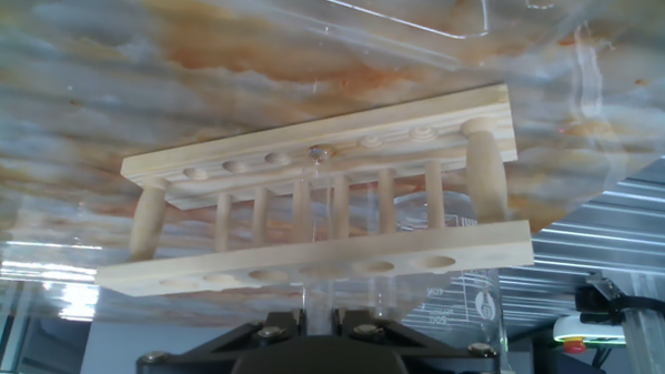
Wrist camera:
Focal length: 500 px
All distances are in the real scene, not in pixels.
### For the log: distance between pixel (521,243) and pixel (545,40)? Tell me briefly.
Pixel (521,243) and pixel (545,40) are 8.9 centimeters apart.

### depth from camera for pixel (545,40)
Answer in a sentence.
From the viewpoint of this photo, pixel (545,40) is 22.1 centimeters away.

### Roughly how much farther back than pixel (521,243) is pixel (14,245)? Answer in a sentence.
Subtracting the depth of pixel (521,243) from that of pixel (14,245) gives 28.0 centimeters.

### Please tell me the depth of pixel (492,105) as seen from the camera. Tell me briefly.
Pixel (492,105) lies at roughly 24.5 centimeters from the camera.

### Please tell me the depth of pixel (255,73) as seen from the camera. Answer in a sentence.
Relative to the camera, pixel (255,73) sits at a depth of 24.4 centimeters.

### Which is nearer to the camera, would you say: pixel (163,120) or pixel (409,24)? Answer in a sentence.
Of pixel (409,24) and pixel (163,120), the one nearer the lens is pixel (409,24).

